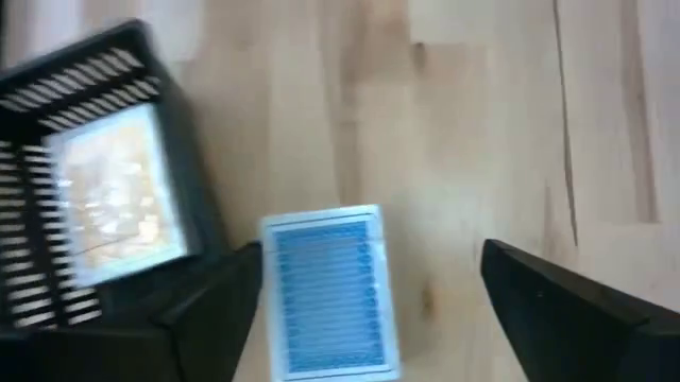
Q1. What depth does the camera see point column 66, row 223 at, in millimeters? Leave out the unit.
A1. 179

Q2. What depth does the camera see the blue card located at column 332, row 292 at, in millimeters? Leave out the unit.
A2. 179

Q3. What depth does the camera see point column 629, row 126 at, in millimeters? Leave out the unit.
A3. 193

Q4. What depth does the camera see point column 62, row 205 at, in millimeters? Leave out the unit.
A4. 180

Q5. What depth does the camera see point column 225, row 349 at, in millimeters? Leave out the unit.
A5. 81

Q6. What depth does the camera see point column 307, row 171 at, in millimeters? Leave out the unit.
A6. 204

